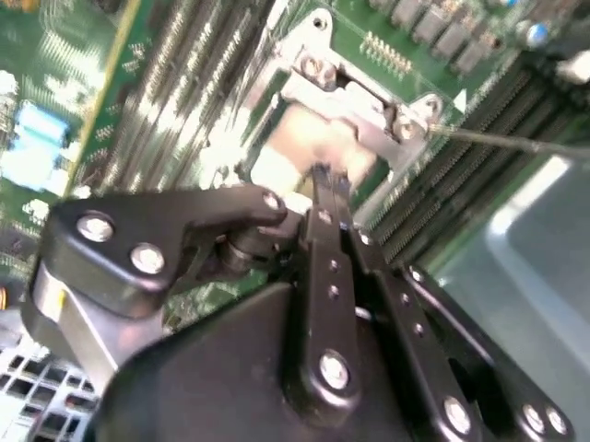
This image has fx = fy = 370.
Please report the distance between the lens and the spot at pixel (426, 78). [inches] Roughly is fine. Approximately 6 in.
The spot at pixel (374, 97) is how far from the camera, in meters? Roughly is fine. Approximately 0.14 m.
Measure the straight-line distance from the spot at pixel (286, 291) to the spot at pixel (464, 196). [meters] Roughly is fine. Approximately 0.12 m.
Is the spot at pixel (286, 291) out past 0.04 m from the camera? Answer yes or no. Yes.
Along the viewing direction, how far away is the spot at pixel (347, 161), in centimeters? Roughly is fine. Approximately 15 cm.
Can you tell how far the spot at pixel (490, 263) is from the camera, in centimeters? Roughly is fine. Approximately 17 cm.
